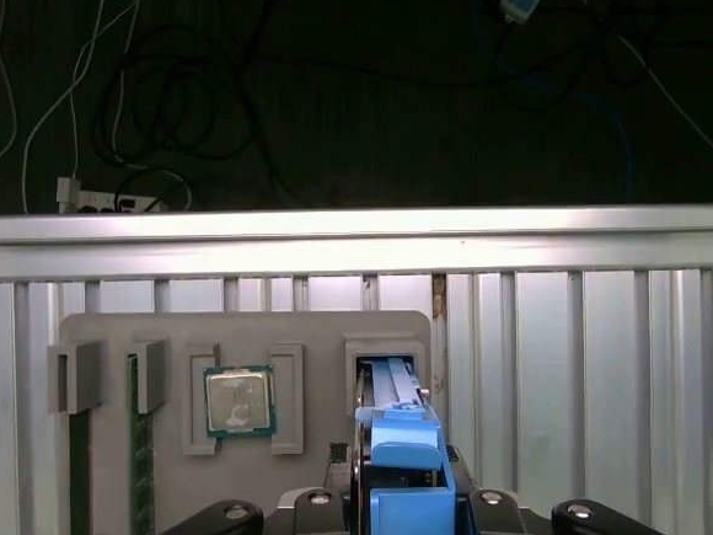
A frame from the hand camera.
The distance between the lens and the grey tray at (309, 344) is 269 mm.
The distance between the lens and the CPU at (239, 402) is 258 mm.
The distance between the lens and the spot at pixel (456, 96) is 1126 mm.
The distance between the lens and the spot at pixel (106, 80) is 1138 mm.
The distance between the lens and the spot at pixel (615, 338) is 280 mm.
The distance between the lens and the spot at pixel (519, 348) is 281 mm.
